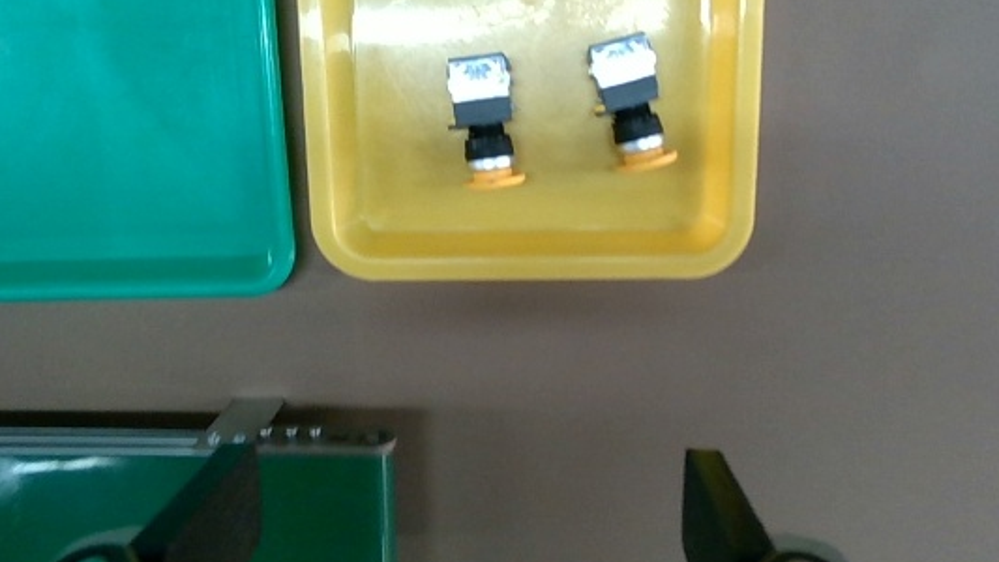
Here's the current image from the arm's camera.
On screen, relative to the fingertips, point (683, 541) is lower.
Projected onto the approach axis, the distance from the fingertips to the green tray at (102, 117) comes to 30.2 cm.
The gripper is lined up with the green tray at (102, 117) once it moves 25.2 cm left and 8.0 cm up.
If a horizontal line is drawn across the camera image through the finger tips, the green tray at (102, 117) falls above it.
